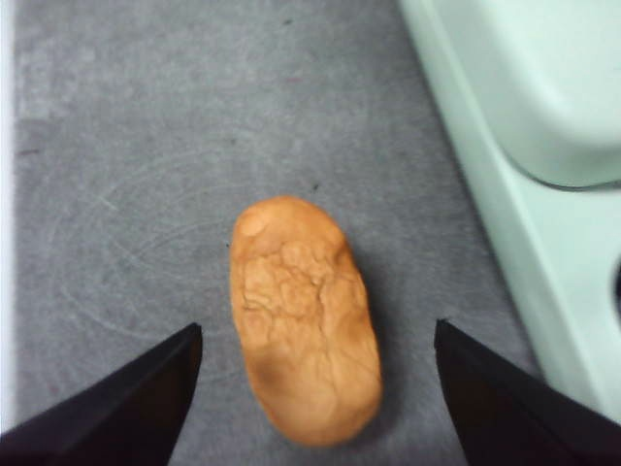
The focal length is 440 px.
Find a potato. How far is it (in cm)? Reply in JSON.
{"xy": [303, 315], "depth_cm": 15.1}
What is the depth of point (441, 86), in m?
0.203
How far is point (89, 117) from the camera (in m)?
0.231
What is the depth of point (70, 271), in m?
0.200
